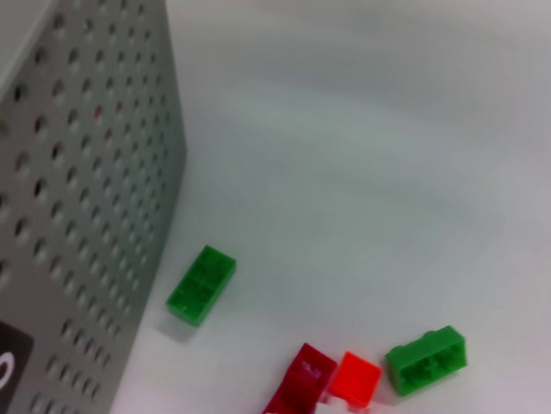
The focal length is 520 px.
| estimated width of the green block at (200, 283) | 0.7 inches |
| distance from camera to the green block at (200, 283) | 8.8 inches |
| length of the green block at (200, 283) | 1.3 inches |
